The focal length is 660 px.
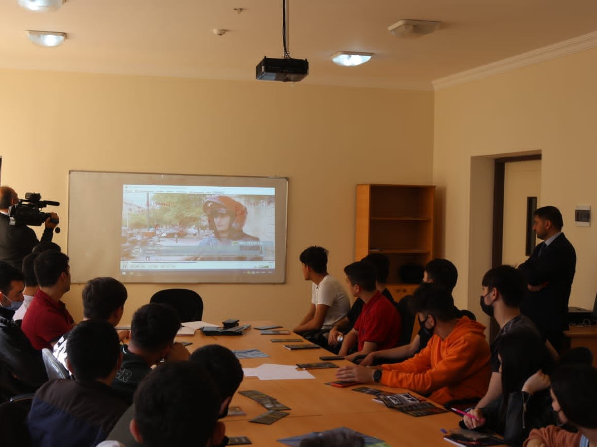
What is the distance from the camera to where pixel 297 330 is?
5387 millimetres

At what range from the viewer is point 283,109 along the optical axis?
7.29m

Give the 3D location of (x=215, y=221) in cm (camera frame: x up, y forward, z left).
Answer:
(2, 716, 90)

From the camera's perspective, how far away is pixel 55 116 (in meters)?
6.74

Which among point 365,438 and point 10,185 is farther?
point 10,185

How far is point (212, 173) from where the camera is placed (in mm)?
7125

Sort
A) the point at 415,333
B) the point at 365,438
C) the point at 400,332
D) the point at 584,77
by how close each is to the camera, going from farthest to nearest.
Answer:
the point at 415,333
the point at 584,77
the point at 400,332
the point at 365,438

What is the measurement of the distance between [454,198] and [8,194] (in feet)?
14.7

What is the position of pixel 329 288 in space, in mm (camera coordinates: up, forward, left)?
(-524, 5362, -253)

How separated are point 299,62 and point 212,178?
2936 mm

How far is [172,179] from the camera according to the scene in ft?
23.0

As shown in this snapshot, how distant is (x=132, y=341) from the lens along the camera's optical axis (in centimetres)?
283

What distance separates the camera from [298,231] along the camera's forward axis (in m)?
7.36

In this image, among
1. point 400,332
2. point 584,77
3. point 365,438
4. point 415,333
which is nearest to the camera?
point 365,438

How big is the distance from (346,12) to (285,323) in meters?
3.59

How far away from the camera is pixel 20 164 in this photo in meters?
6.67

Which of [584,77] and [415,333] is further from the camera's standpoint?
[415,333]

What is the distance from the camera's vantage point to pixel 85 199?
22.3ft

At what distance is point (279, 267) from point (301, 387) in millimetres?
4037

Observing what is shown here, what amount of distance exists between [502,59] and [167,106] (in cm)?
341

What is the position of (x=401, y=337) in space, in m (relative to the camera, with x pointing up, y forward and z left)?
(-0.79, 4.62, -0.72)

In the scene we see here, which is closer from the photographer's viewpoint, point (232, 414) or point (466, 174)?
point (232, 414)

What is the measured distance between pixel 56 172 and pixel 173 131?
1.26 meters
